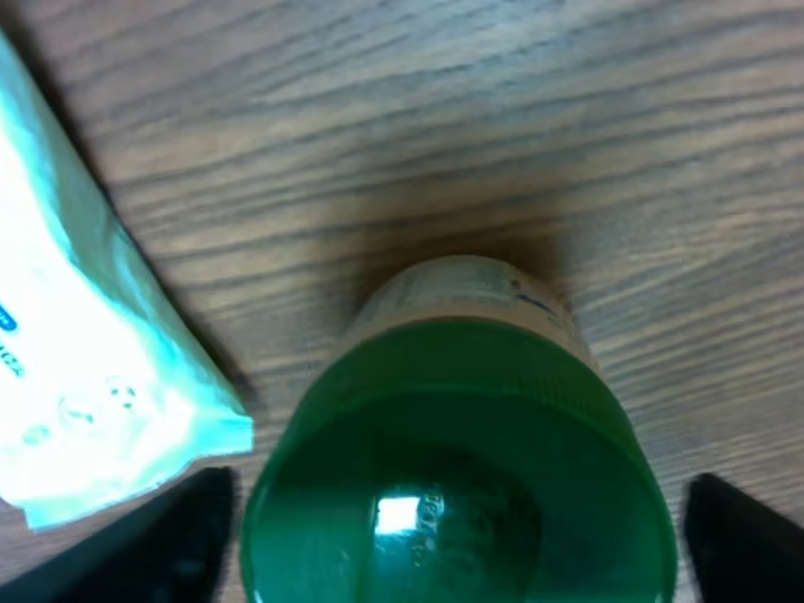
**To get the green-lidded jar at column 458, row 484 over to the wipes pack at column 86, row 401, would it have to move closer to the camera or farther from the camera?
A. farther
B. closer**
A

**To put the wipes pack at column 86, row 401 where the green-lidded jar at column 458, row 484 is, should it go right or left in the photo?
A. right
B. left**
A

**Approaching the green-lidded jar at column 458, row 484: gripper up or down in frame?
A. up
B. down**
A

